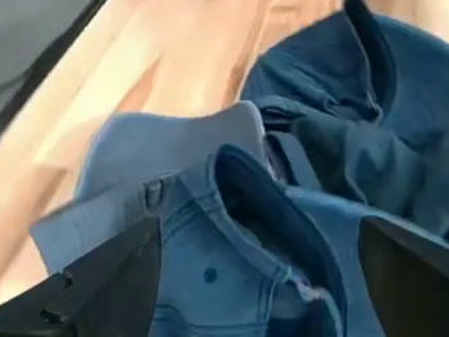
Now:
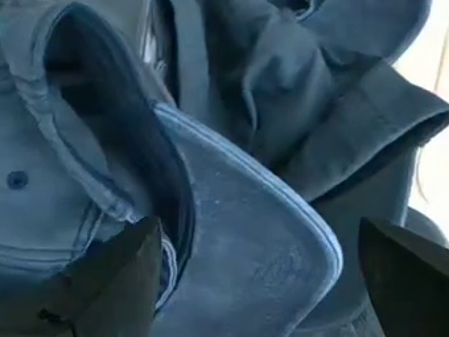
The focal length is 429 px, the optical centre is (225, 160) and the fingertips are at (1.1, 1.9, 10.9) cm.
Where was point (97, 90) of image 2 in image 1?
[247, 200]
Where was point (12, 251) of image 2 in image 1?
[218, 330]
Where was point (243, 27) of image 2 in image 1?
[332, 141]
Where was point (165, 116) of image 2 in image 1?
[293, 194]
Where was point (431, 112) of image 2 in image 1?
out of view
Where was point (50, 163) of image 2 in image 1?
[227, 257]
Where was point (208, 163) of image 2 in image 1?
[333, 219]
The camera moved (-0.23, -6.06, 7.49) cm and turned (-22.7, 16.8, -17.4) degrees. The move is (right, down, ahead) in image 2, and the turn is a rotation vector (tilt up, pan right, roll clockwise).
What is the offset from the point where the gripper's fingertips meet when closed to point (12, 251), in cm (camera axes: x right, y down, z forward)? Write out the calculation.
Same point in image 1: (218, 330)
Lens distortion: small
With the camera's turn undone = (218, 330) rotated by (22.7, -16.8, 17.4) degrees = (68, 129)
Disparity in y = 129 - 251 = -122 px
Pixels from centre = 129 - 160 = -31 px
Depth = (focal length * move down - pixels from centre * move ahead) / disparity = (429 * (-6.06) - (-31) * 7.49) / (-122) = (-2599.74 - (-232.19)) / (-122) = -2367.55 / (-122) = 19.4 cm
Right of the camera = (x - centre x) * depth / focal length = (12 - 225) * 19.4 / 429 = -9.6 cm
Down from the camera = (y - centre y) * depth / focal length = (251 - 160) * 19.4 / 429 = 4.1 cm
From the fingertips = (right, down, depth) - fingertips = (-9.6, 4.1, 19.4) - (1.1, 1.9, 10.9) = (-10.7, 2.2, 8.5) cm
Is that point where the fingertips would close? no
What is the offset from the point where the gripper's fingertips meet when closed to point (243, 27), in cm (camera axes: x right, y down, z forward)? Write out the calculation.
Same point in image 1: (332, 141)
Lens distortion: small
With the camera's turn undone = (332, 141) rotated by (22.7, -16.8, 17.4) degrees = (236, -20)
Disparity in y = -20 - 27 = -47 px
Pixels from centre = -20 - 160 = -180 px
Depth = (focal length * move down - pixels from centre * move ahead) / disparity = (429 * (-6.06) - (-180) * 7.49) / (-47) = (-2599.74 - (-1348.2)) / (-47) = -1251.54 / (-47) = 26.6 cm
Right of the camera = (x - centre x) * depth / focal length = (243 - 225) * 26.6 / 429 = 1.1 cm
Down from the camera = (y - centre y) * depth / focal length = (27 - 160) * 26.6 / 429 = -8.2 cm
From the fingertips = (right, down, depth) - fingertips = (1.1, -8.2, 26.6) - (1.1, 1.9, 10.9) = (0.0, -10.1, 15.7) cm
Is that point where the fingertips would close? no
